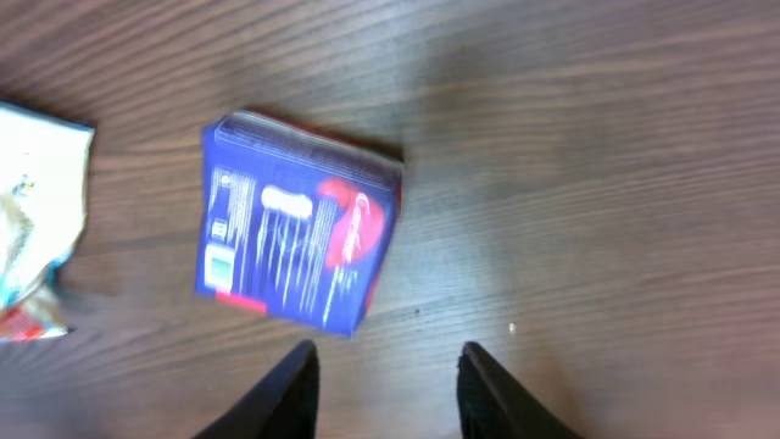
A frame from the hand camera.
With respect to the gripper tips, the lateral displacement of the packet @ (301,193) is 1.9in to the left.
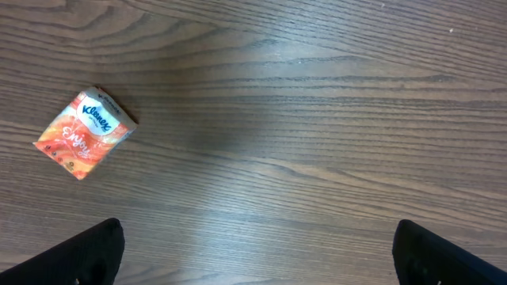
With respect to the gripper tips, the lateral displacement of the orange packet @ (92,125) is 5.8in to the left.
